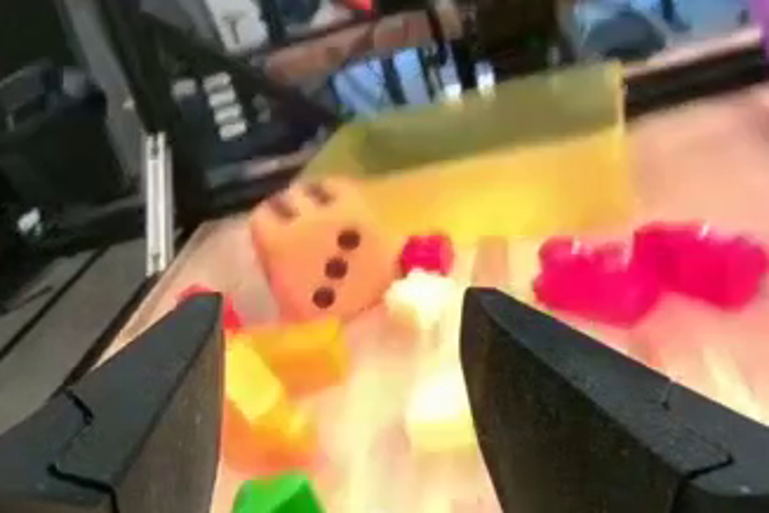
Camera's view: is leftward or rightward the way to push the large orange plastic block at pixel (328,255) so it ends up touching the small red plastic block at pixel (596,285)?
Rightward.
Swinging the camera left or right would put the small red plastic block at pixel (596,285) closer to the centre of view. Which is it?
Right.
